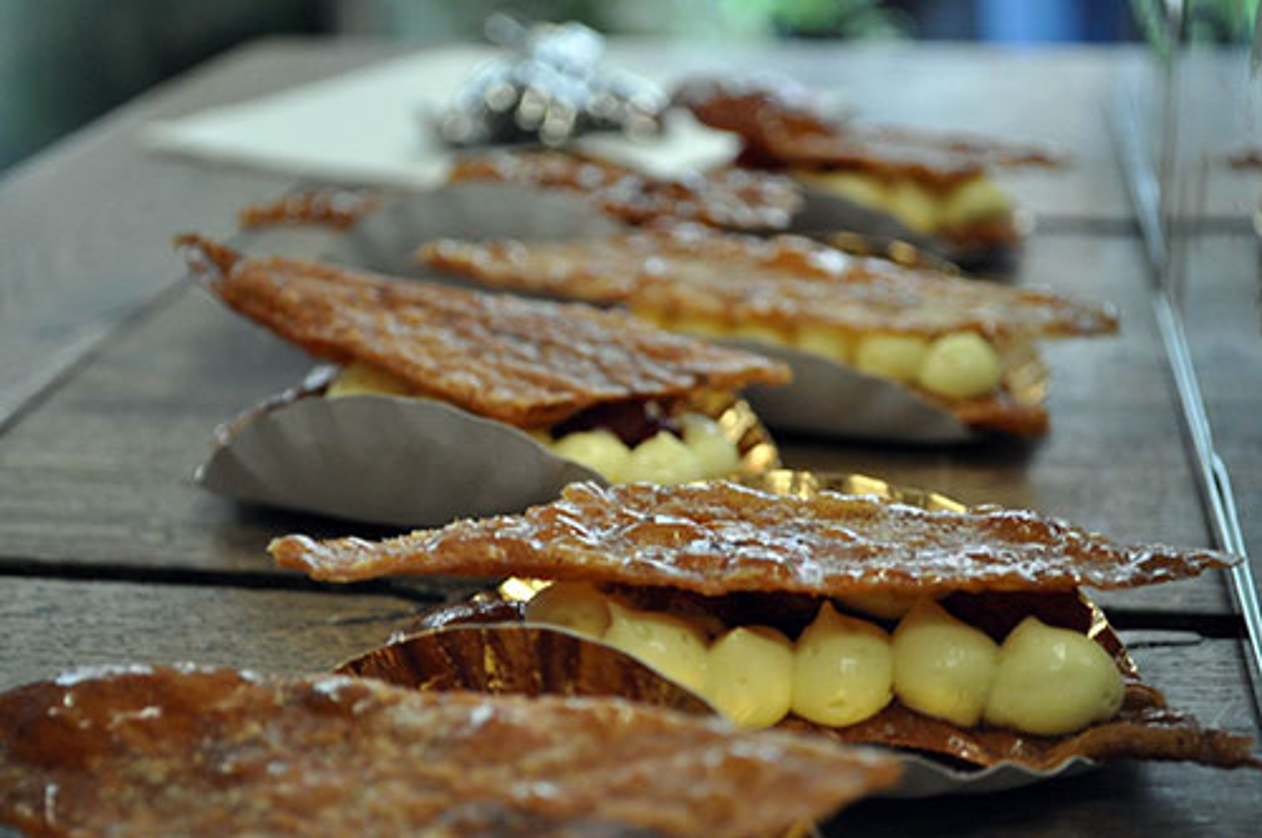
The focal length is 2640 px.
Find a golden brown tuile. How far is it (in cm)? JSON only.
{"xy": [470, 336], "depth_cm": 44.1}
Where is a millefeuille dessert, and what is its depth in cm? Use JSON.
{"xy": [808, 309], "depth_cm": 47.7}
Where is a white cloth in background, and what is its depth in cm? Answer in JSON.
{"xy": [395, 127], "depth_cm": 74.0}
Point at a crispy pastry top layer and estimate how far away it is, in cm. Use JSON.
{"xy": [755, 543], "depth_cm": 35.4}
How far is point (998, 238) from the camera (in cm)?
59.1
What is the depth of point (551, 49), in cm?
74.2
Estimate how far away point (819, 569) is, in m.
0.35
